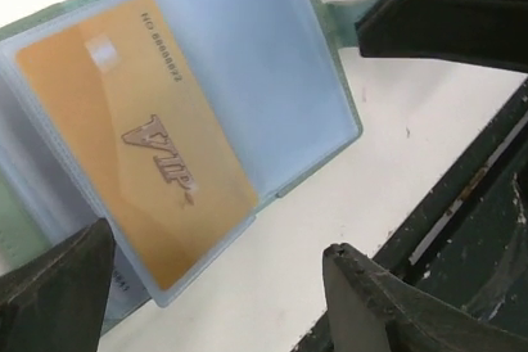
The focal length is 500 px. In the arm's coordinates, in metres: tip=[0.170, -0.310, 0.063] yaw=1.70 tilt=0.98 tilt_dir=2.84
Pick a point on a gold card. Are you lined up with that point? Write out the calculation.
Gold card: at (113, 82)
Where the gripper would land, going straight down: (181, 246)
Offset right in the image ~ -0.022 m
Offset up in the image ~ 0.053 m
Image right, in the arm's axes = (cos(yaw), sin(yaw)) = (cos(1.70), sin(1.70)) = (-0.129, 0.992)
Image up, in the arm's axes = (-sin(yaw), cos(yaw)) = (-0.992, -0.129)
Move = offset right * image right + offset up * image up = -0.022 * (-0.129, 0.992) + 0.053 * (-0.992, -0.129) = (-0.050, -0.029) m
Goal = tip + move = (0.170, -0.310) + (-0.050, -0.029) = (0.120, -0.339) m
Distance to move = sqrt((-0.050)**2 + (-0.029)**2) = 0.058 m
Lined up (within 0.02 m)? 0.058 >= 0.02, so no
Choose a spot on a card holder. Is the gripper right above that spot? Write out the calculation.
Card holder: at (251, 26)
Where the gripper would land, going straight down: (181, 246)
Offset right in the image ~ 0.035 m
Offset up in the image ~ 0.082 m
Image right, in the arm's axes = (cos(yaw), sin(yaw)) = (cos(1.70), sin(1.70)) = (-0.129, 0.992)
Image up, in the arm's axes = (-sin(yaw), cos(yaw)) = (-0.992, -0.129)
Move = offset right * image right + offset up * image up = 0.035 * (-0.129, 0.992) + 0.082 * (-0.992, -0.129) = (-0.086, 0.024) m
Goal = tip + move = (0.170, -0.310) + (-0.086, 0.024) = (0.084, -0.286) m
Distance to move = sqrt((-0.086)**2 + 0.024**2) = 0.089 m
Lined up (within 0.02 m)? 0.089 >= 0.02, so no
